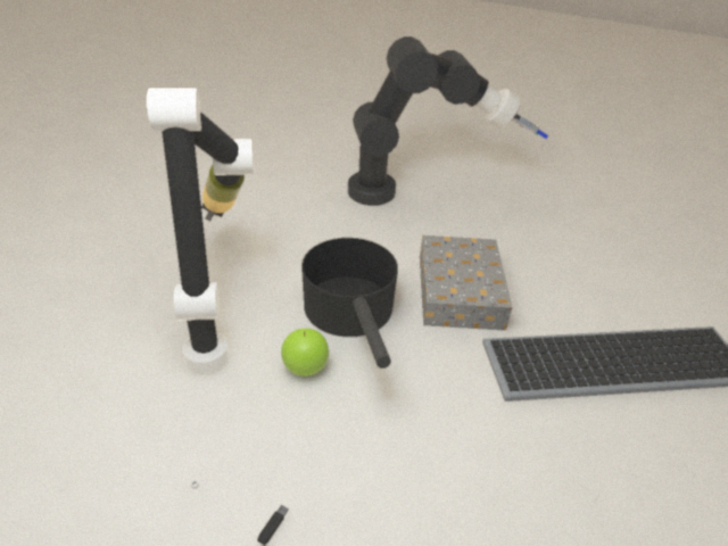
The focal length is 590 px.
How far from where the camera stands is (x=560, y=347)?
1.010 metres

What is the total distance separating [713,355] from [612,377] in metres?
0.205

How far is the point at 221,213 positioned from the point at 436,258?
41.1 centimetres

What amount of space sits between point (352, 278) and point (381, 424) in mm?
344

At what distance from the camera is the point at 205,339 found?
0.919m

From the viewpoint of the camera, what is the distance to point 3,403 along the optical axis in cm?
88.7

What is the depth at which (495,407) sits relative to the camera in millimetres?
923

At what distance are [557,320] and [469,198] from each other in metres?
0.430

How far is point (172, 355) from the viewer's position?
3.205ft

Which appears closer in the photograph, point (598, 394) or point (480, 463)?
point (480, 463)

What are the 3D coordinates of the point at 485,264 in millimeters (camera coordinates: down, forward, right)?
(-16, 1117, 229)

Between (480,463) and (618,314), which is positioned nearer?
(480,463)

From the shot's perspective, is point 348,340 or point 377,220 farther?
point 377,220

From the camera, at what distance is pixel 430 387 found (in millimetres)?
950

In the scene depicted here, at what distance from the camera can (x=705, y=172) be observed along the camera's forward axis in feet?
5.158

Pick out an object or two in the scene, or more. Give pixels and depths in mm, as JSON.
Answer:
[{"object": "keyboard", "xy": [607, 363], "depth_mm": 986}, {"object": "pot", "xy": [350, 276], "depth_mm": 1152}, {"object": "box", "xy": [463, 283], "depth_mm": 1069}, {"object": "plug", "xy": [272, 524], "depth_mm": 750}]

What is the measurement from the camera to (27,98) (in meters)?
1.735

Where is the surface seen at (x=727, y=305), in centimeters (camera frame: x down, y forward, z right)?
(6.3, 114.5, 70.5)
